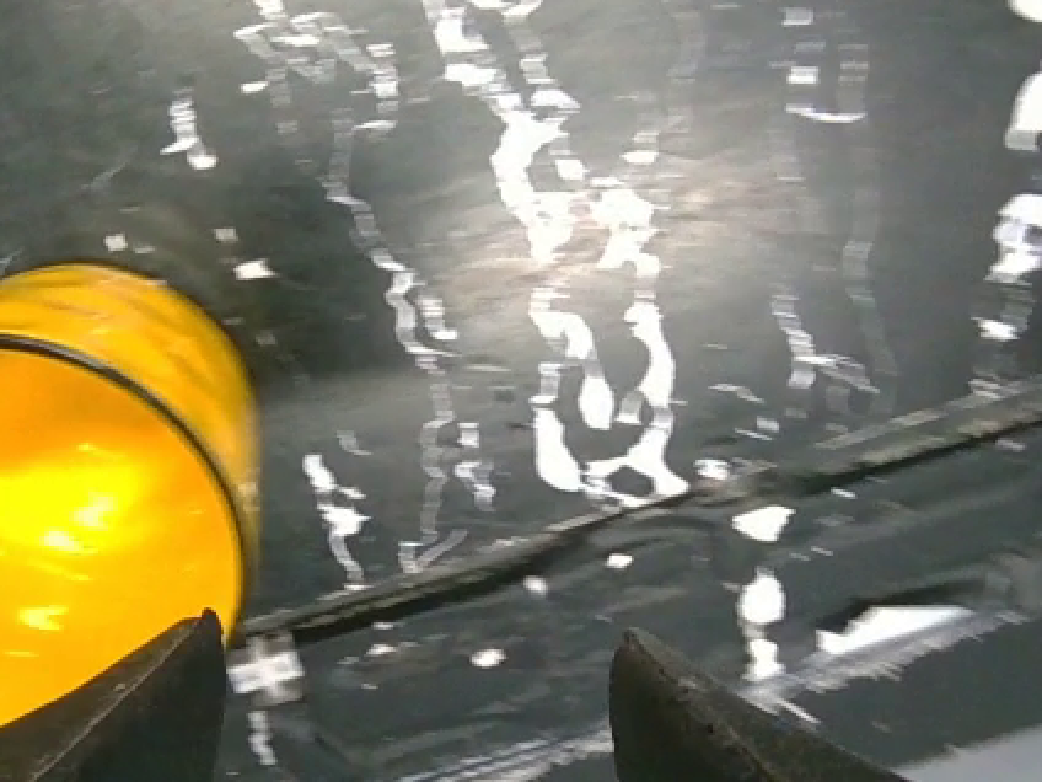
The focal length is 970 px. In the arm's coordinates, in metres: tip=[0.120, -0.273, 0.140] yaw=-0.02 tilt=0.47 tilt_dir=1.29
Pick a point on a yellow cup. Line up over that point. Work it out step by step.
Yellow cup: at (13, 490)
Spot straight below the gripper: (363, 405)
Gap right in the picture ≈ -0.093 m
Gap up in the picture ≈ -0.016 m
Picture right, in the arm's axes = (cos(yaw), sin(yaw)) = (cos(-0.02), sin(-0.02)) = (1.000, -0.020)
Picture up, in the arm's axes = (-sin(yaw), cos(yaw)) = (0.020, 1.000)
Move = gap right * picture right + gap up * picture up = -0.093 * (1.000, -0.020) + (-0.016) * (0.020, 1.000) = (-0.093, -0.014) m
Goal = tip + move = (0.120, -0.273) + (-0.093, -0.014) = (0.027, -0.287) m
Distance to move = sqrt((-0.093)^2 + (-0.014)^2) = 0.094 m
Lined up already (within 0.02 m)? 0.094 >= 0.02, so no
